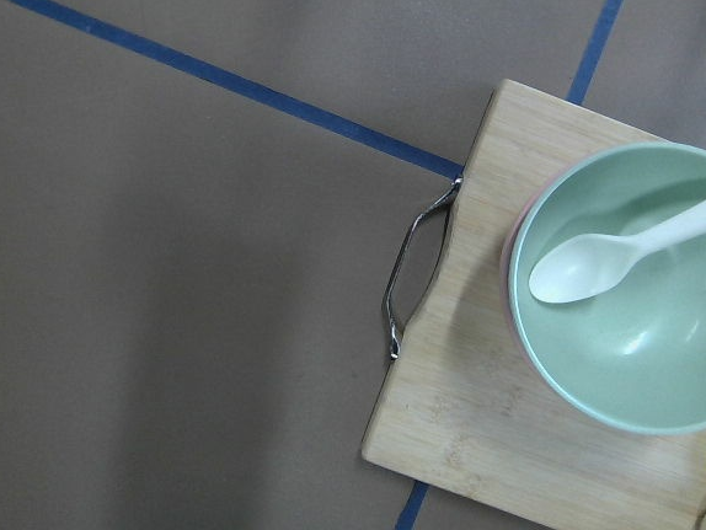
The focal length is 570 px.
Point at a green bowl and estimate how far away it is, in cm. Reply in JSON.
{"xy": [652, 357], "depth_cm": 30.4}
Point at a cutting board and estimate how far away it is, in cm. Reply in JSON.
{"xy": [466, 419], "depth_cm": 33.4}
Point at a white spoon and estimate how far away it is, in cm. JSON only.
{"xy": [589, 262], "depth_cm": 29.9}
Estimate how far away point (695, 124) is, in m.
0.35
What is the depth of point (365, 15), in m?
0.34
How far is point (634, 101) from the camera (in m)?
0.35
